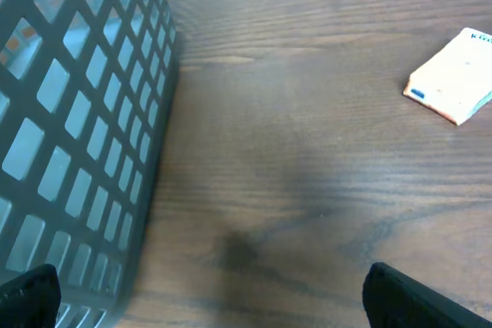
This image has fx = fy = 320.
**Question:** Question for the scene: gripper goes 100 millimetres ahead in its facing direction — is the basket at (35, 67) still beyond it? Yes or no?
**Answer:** No

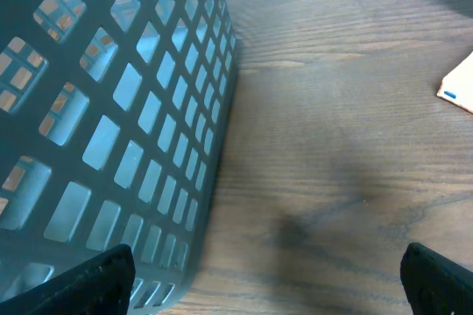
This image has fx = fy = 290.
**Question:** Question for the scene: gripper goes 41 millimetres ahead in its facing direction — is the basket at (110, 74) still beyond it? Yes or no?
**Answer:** Yes

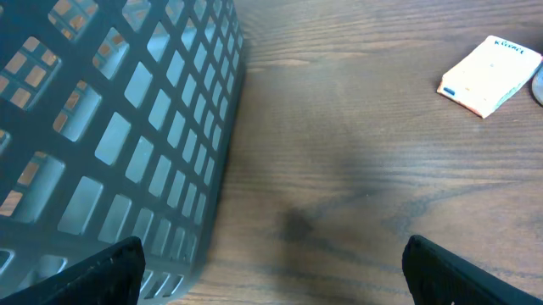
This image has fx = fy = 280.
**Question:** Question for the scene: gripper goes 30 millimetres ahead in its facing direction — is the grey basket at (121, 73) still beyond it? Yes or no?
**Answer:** Yes

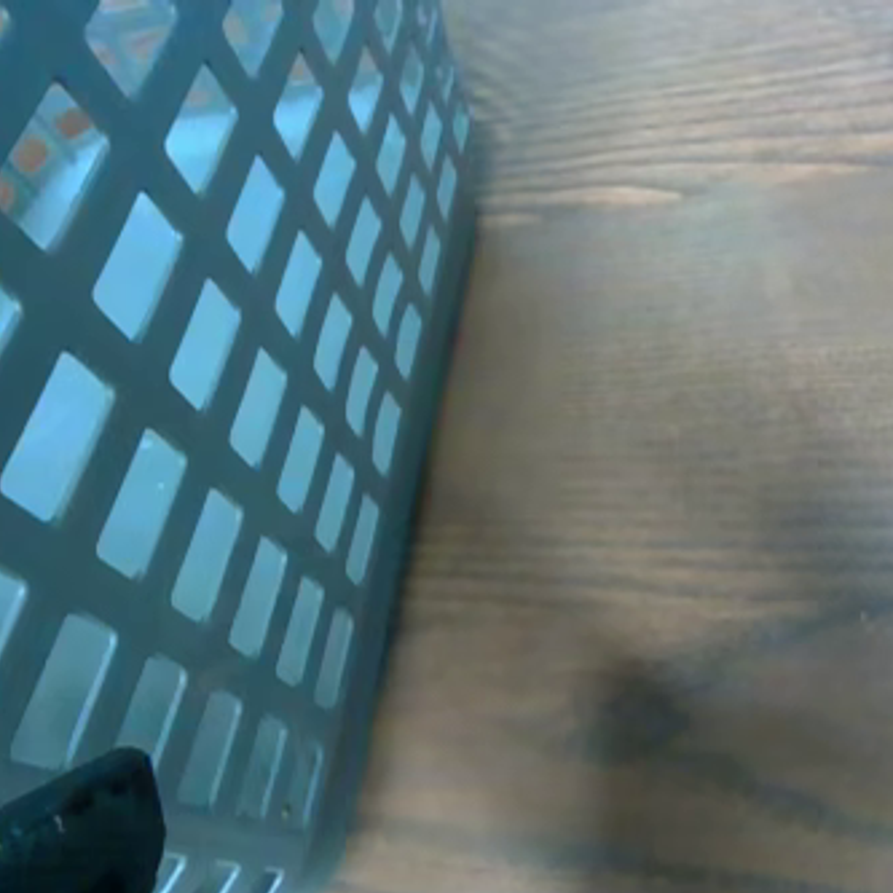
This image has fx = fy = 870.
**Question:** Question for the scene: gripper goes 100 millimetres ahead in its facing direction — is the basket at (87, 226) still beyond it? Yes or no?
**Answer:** No

